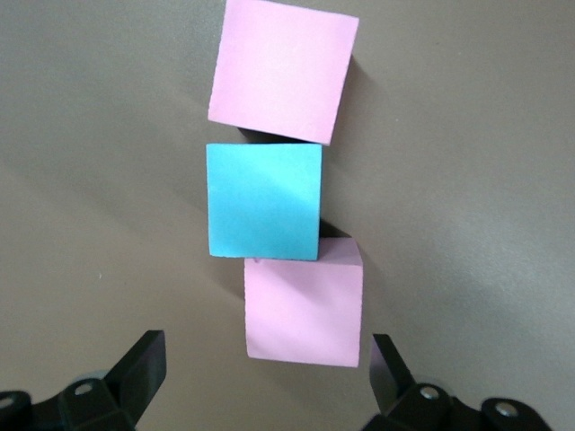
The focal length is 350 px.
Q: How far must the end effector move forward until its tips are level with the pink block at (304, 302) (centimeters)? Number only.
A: 2.6
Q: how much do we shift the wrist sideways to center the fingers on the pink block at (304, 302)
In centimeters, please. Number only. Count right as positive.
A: 1.8
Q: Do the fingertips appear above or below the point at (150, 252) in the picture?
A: below
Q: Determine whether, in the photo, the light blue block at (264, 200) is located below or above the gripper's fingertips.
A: above
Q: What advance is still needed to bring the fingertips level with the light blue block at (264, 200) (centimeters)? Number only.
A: 2.3
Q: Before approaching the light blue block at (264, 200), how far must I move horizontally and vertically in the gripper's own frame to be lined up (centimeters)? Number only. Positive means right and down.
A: [-0.3, -7.0]
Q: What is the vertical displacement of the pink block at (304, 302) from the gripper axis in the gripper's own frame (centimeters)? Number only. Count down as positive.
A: -1.5
